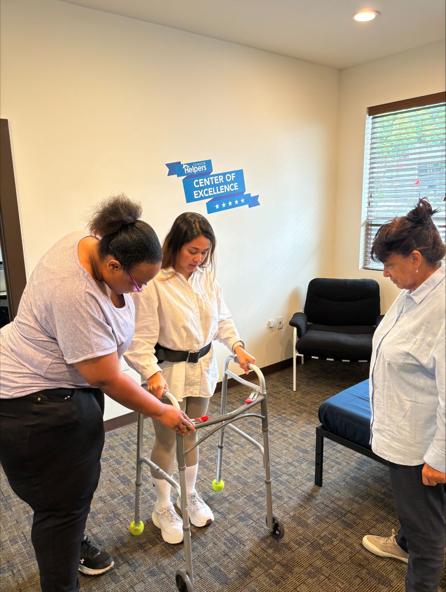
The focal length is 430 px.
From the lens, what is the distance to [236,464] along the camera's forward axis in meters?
2.63

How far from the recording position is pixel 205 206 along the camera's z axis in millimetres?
3328

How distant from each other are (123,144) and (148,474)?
210 centimetres

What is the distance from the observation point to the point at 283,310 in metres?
4.07

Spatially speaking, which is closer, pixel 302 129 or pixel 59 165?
pixel 59 165

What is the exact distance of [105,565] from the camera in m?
1.87

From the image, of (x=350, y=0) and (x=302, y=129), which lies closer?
(x=350, y=0)

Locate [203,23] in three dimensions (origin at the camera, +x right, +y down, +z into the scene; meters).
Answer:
(-0.13, -1.81, 2.85)

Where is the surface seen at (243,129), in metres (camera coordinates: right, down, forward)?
(0.16, -1.35, 3.47)

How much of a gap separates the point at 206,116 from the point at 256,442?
2.40 meters

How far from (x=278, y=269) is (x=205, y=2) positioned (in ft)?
7.07

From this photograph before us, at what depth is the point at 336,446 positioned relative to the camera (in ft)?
9.21

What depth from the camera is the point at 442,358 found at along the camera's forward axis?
1199mm

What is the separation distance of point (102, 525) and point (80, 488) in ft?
2.94

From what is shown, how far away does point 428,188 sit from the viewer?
3688 mm

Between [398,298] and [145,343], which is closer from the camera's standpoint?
[398,298]

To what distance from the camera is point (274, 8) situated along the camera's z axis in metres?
2.62

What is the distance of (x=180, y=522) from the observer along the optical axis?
79.7 inches

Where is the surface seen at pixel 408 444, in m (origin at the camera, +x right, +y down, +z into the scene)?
(0.59, 0.47, 1.36)

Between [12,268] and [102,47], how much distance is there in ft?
4.84

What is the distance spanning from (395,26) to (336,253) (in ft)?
6.72

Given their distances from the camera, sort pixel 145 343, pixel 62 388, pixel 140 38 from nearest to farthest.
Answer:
pixel 62 388
pixel 145 343
pixel 140 38

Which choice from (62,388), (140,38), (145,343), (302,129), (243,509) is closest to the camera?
(62,388)
